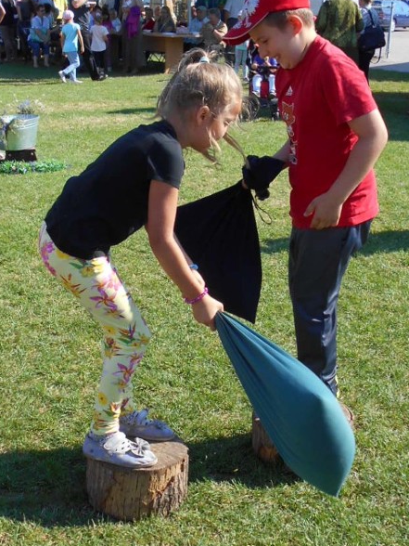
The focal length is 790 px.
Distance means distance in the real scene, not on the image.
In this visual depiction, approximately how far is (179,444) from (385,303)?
233 centimetres

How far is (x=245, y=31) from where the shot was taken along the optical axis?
115 inches

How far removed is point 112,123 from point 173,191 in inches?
347

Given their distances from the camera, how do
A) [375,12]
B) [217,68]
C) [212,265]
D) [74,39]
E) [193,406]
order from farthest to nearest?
[74,39] → [375,12] → [193,406] → [212,265] → [217,68]

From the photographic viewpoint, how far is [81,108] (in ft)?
41.4

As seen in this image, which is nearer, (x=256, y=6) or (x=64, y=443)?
(x=256, y=6)

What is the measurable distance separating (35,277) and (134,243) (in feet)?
3.35

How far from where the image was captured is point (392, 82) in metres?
16.6

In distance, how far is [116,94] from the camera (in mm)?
14351

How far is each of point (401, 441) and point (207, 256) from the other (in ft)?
4.11

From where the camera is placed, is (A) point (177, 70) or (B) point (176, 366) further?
(B) point (176, 366)

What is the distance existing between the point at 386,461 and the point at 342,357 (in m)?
0.97

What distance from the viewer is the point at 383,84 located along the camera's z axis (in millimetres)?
16159

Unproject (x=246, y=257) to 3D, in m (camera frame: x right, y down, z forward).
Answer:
(0.17, -0.06, 3.23)

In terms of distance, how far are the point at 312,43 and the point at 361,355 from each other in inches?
78.6

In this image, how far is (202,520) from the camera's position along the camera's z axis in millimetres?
3066

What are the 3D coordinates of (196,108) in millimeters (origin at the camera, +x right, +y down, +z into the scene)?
(-29, -557, 2656)

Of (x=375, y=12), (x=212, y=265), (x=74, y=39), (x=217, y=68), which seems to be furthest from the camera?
(x=74, y=39)

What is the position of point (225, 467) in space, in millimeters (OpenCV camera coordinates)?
(89, 836, 3412)

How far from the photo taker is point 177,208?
2.96m

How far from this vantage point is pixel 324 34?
11339mm

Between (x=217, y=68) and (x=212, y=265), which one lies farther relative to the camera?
(x=212, y=265)

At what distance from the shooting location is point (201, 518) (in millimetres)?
3074
